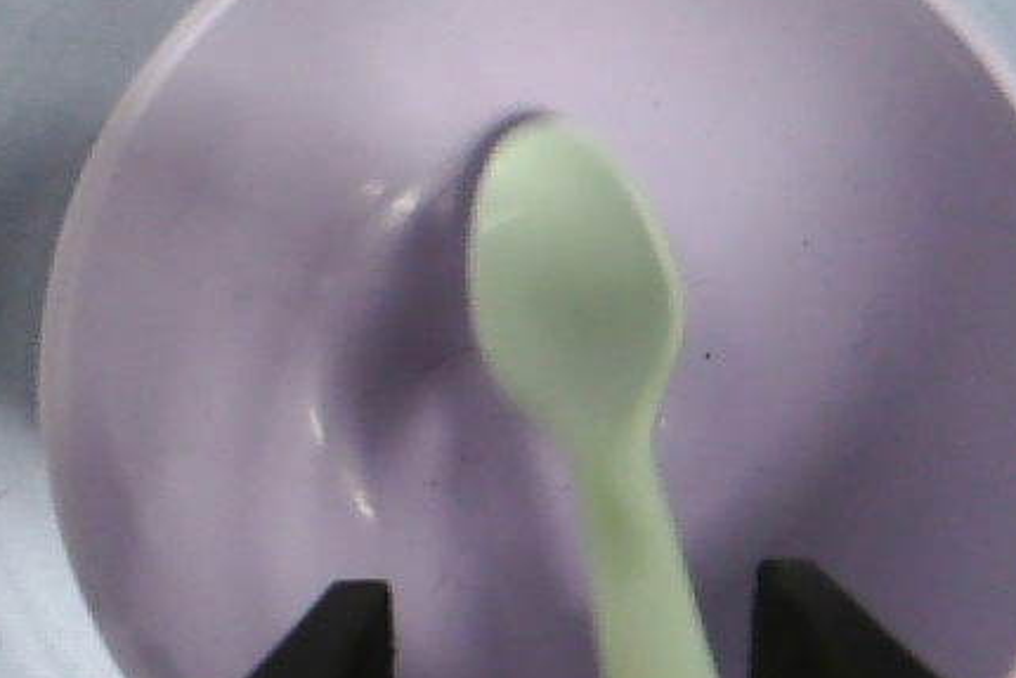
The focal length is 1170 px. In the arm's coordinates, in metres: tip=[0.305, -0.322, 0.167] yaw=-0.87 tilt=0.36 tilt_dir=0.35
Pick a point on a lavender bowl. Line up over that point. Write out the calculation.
Lavender bowl: pixel (275, 416)
Where the gripper would land: (502, 521)
Gap right in the picture ≈ -0.034 m
Gap up in the picture ≈ 0.017 m
Picture right, in the arm's axes = (cos(yaw), sin(yaw)) = (cos(-0.87), sin(-0.87)) = (0.645, -0.764)
Picture up, in the arm's axes = (-sin(yaw), cos(yaw)) = (0.764, 0.645)
Move = gap right · picture right + gap up · picture up = -0.034 · (0.645, -0.764) + 0.017 · (0.764, 0.645) = (-0.009, 0.037) m
Goal = tip + move = (0.305, -0.322) + (-0.009, 0.037) = (0.296, -0.285) m
Distance to move = √((-0.009)² + 0.037²) = 0.038 m
Lined up to begin with (within 0.02 m)? 0.038 ≥ 0.02, so no
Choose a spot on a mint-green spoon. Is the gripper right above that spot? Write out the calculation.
Mint-green spoon: pixel (575, 287)
Where the gripper would land: (502, 521)
Gap right in the picture ≈ 0.010 m
Gap up in the picture ≈ 0.037 m
Picture right, in the arm's axes = (cos(yaw), sin(yaw)) = (cos(-0.87), sin(-0.87)) = (0.645, -0.764)
Picture up, in the arm's axes = (-sin(yaw), cos(yaw)) = (0.764, 0.645)
Move = gap right · picture right + gap up · picture up = 0.010 · (0.645, -0.764) + 0.037 · (0.764, 0.645) = (0.035, 0.016) m
Goal = tip + move = (0.305, -0.322) + (0.035, 0.016) = (0.340, -0.306) m
Distance to move = √(0.035² + 0.016²) = 0.038 m
Lined up (within 0.02 m)? 0.038 ≥ 0.02, so no
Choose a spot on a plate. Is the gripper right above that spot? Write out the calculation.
Plate: pixel (3, 8)
Where the gripper would land: (502, 521)
Gap right in the picture ≈ -0.073 m
Gap up in the picture ≈ 0.076 m
Picture right, in the arm's axes = (cos(yaw), sin(yaw)) = (cos(-0.87), sin(-0.87)) = (0.645, -0.764)
Picture up, in the arm's axes = (-sin(yaw), cos(yaw)) = (0.764, 0.645)
Move = gap right · picture right + gap up · picture up = -0.073 · (0.645, -0.764) + 0.076 · (0.764, 0.645) = (0.011, 0.105) m
Goal = tip + move = (0.305, -0.322) + (0.011, 0.105) = (0.316, -0.217) m
Distance to move = √(0.011² + 0.105²) = 0.106 m
Lined up (within 0.02 m)? 0.106 ≥ 0.02, so no
